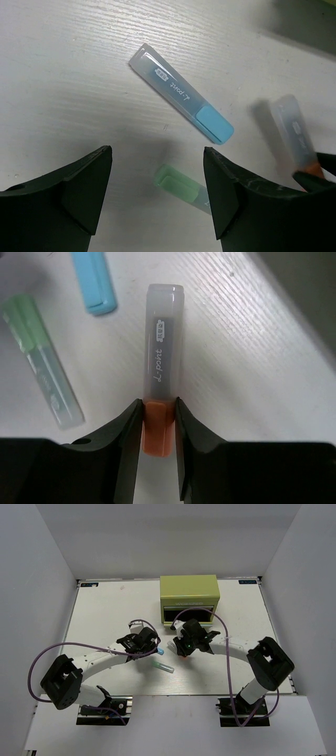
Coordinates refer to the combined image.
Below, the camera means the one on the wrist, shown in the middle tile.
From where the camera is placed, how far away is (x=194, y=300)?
14.9 cm

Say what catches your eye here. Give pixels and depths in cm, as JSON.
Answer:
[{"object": "orange-ended stick", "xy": [164, 346], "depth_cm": 12.4}]

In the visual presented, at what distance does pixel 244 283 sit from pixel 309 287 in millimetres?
43

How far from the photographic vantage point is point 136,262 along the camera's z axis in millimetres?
150

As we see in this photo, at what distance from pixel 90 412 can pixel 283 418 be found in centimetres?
16.3

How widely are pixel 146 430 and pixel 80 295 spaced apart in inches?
4.66

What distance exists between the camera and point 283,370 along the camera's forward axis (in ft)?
0.494

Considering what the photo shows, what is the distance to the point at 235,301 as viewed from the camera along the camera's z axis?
0.145 meters

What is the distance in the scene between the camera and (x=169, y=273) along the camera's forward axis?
14.8cm

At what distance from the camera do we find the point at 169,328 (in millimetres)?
121

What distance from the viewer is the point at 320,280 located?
13.4 cm

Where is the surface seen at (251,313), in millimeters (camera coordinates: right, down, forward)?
(59, -48, 145)

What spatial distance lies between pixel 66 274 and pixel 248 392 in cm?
17.0

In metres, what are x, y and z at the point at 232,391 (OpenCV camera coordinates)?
(0.050, 0.008, 0.160)

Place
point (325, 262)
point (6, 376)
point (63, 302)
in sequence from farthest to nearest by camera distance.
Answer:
point (6, 376), point (63, 302), point (325, 262)

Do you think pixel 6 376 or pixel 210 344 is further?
pixel 6 376

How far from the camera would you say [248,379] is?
0.513 feet

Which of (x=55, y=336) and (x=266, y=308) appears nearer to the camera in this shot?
(x=266, y=308)
